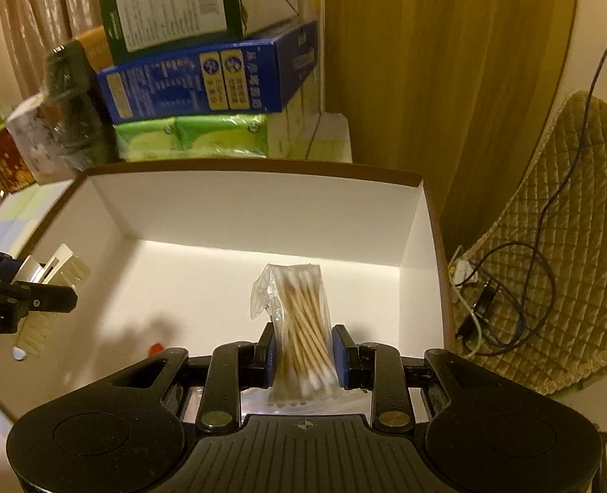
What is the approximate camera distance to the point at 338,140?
1.524ft

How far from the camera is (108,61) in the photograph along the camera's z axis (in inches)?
13.26

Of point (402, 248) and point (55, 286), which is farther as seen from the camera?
point (402, 248)

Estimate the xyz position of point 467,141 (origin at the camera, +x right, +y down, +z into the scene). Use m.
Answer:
(0.348, -0.228, 0.552)

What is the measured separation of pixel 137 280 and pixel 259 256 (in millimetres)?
142

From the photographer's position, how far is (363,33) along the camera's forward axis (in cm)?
41.3

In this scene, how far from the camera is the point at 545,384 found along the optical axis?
14.06 inches

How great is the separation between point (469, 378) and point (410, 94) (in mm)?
553

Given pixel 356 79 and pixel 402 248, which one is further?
pixel 356 79

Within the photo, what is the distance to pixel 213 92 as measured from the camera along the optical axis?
0.319 m

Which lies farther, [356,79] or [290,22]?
[356,79]

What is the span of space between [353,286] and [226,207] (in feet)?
0.460

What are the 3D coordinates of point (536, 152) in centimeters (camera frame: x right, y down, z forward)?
(54.3, -22.7, 53.2)

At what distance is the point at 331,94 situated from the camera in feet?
1.661

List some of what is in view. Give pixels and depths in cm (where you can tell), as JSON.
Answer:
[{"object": "quilted chair", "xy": [569, 242]}, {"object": "clip", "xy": [58, 266], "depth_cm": 15.9}]

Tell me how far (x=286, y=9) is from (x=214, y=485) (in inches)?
20.94

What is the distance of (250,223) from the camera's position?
0.283m

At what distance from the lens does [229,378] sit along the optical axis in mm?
72
